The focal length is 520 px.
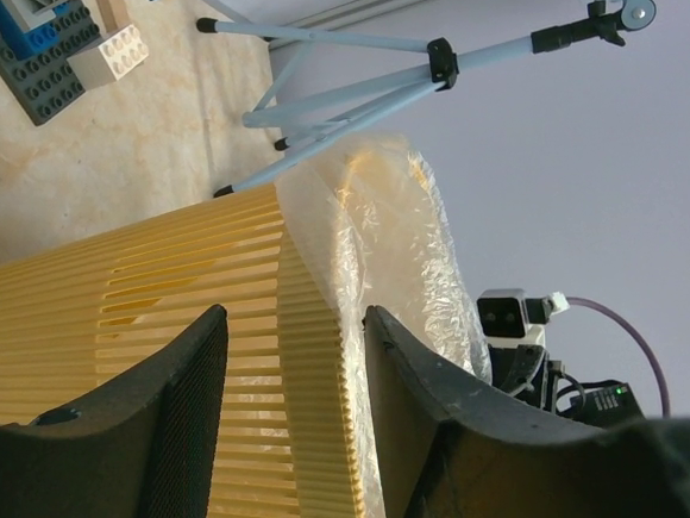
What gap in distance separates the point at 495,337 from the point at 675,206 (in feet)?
1.507

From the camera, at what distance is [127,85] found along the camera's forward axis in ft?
1.696

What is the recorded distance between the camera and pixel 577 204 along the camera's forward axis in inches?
32.32

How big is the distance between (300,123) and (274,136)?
4.57 inches

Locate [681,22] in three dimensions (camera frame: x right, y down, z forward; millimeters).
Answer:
(470, -333, 758)

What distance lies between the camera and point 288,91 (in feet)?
3.083

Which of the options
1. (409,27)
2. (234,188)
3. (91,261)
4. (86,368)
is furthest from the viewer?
(409,27)

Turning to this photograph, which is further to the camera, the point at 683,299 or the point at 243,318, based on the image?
the point at 683,299

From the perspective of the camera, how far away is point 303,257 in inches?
6.15

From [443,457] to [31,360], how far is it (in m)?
0.206

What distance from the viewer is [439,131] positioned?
871 millimetres

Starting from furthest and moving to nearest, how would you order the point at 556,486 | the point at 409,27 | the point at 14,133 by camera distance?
the point at 409,27 > the point at 14,133 > the point at 556,486

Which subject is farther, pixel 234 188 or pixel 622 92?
pixel 622 92

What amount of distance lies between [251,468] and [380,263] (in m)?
0.090

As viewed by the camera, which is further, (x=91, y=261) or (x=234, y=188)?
(x=234, y=188)

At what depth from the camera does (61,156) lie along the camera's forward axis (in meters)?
0.423

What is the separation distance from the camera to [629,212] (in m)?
0.801

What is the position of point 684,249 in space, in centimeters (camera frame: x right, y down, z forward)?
(48.7, -1.4, 78.4)

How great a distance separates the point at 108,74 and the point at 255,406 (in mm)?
378

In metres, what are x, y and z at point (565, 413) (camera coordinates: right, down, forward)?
(0.202, 0.143, 0.495)

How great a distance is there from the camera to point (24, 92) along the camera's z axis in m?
0.384

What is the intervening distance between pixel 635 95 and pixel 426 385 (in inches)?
33.24

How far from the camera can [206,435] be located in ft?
0.350
